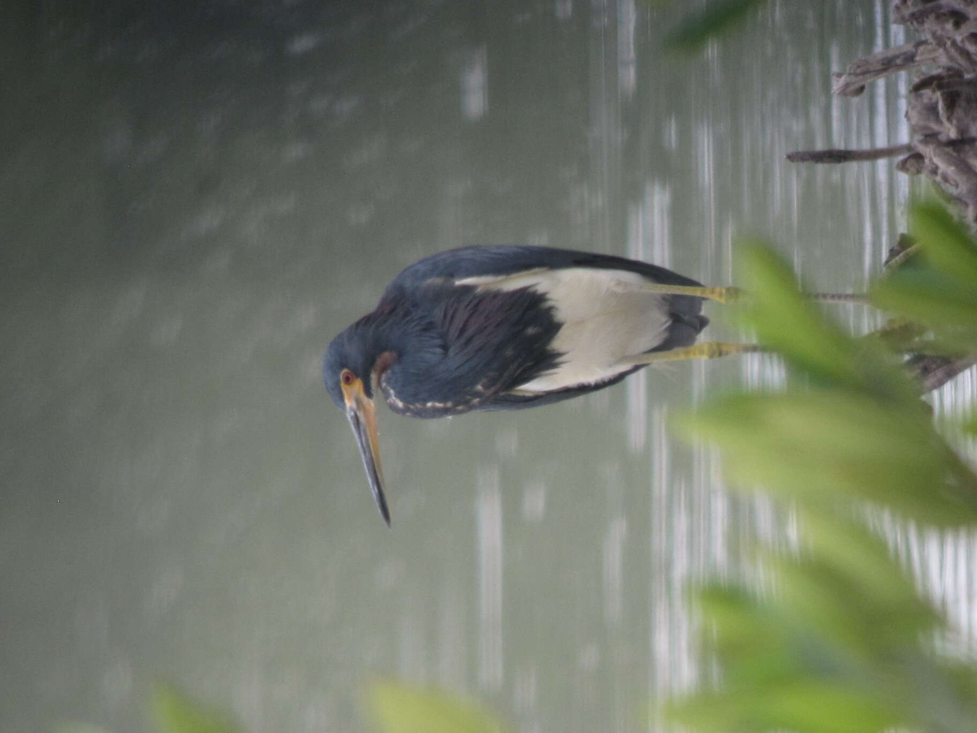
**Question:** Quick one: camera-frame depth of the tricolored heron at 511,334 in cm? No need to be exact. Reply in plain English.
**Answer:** 96 centimetres from the camera.

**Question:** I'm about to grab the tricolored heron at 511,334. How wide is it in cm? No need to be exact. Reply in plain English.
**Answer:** Around 12 centimetres, I'd say.

